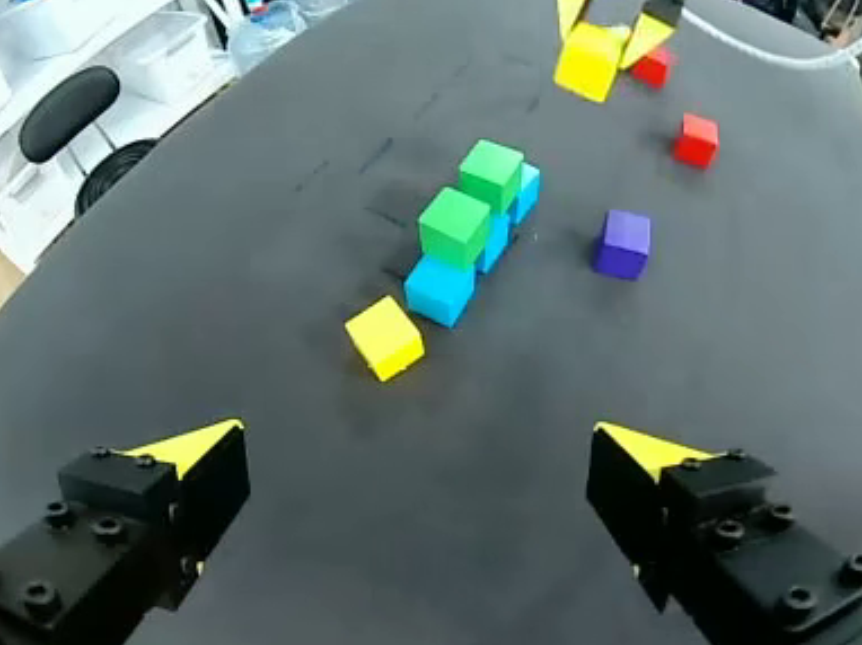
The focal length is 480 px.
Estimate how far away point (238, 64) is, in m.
1.343
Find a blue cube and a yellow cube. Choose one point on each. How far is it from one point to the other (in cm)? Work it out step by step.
Blue cube: at (436, 289), depth ≈ 26.2 cm
Yellow cube: at (386, 337), depth ≈ 24.9 cm
Difference across the image ≈ 3.6 cm
Depth difference = 26.2 − 24.9 = 1.3 cm
Straight-line distance = √(difference across the image² + depth difference²) = √(3.6² + 1.3²) = 3.8 cm
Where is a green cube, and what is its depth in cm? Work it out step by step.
Position in the image: (452, 222)
Edges: (438, 260), (467, 196)
Apparent span = √((467 − 438)² + (260 − 196)²) = 70 px
True span ≈ 3.9 cm
Depth = focal length × true span ÷ apparent span = 480 × 3.9 ÷ 70 = 26.7 cm
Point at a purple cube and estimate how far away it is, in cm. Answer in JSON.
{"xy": [623, 246], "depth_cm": 26.7}
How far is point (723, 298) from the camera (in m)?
0.271
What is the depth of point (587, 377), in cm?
25.4
